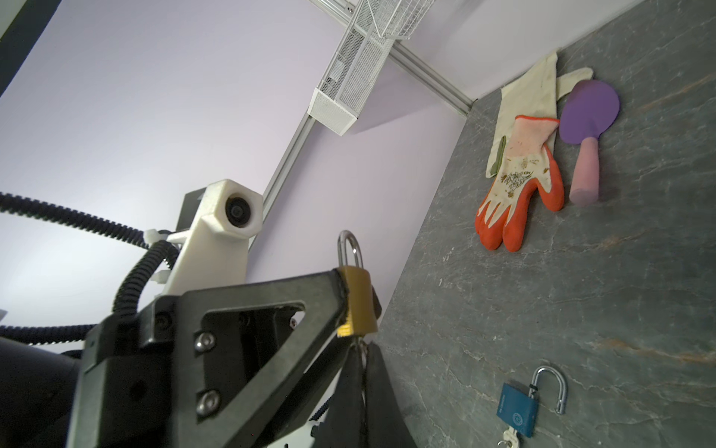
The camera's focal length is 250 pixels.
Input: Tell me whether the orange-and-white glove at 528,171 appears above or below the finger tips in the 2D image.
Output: In the 2D image, the orange-and-white glove at 528,171 is above the finger tips.
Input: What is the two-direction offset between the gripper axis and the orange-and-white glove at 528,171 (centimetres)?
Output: Move 26.9 centimetres right and 3.4 centimetres down.
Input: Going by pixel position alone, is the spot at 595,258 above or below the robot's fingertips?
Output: In the image, the spot at 595,258 is above the robot's fingertips.
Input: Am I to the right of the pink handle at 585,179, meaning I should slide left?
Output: no
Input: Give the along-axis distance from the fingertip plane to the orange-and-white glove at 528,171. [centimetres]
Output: About 32.2 centimetres along the axis.
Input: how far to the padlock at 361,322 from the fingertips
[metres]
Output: 0.013 metres away.
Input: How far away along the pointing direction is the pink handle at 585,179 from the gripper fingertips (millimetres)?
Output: Roughly 217 millimetres ahead of the tips.
